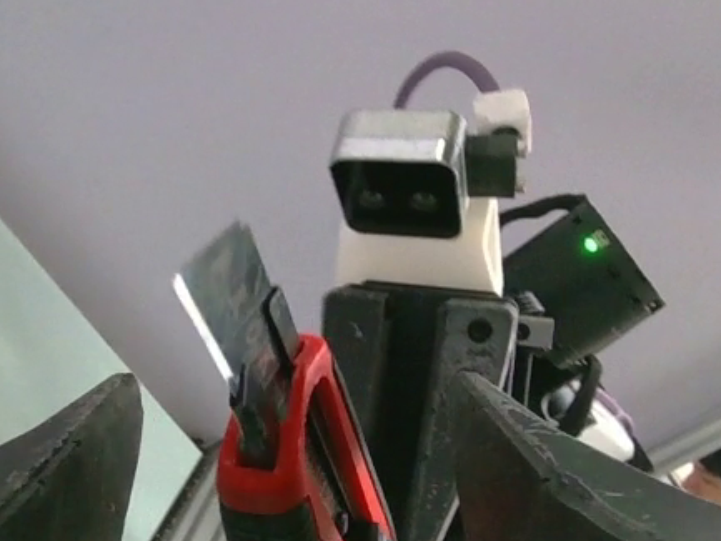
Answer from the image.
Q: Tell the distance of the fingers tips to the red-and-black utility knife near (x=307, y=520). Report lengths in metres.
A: I'd put it at 0.045 m.
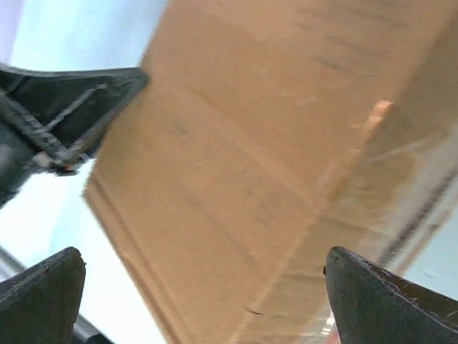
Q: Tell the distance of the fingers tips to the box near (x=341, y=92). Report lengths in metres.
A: I'd put it at 0.098 m.
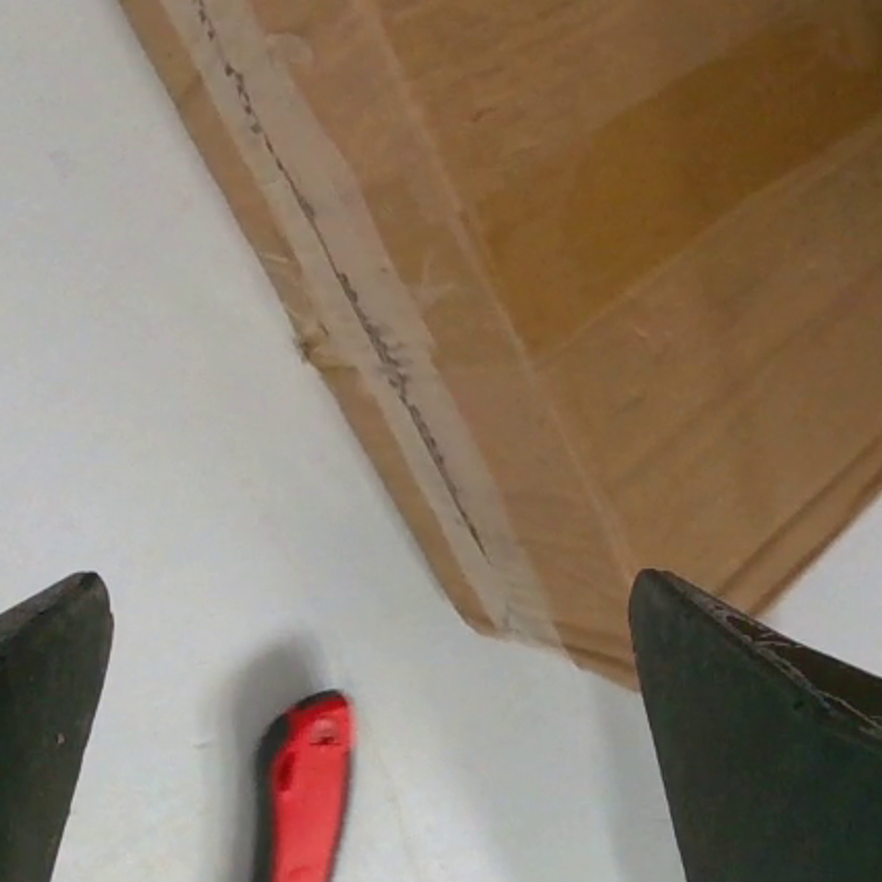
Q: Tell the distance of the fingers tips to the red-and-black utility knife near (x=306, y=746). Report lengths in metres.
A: I'd put it at 0.219 m.
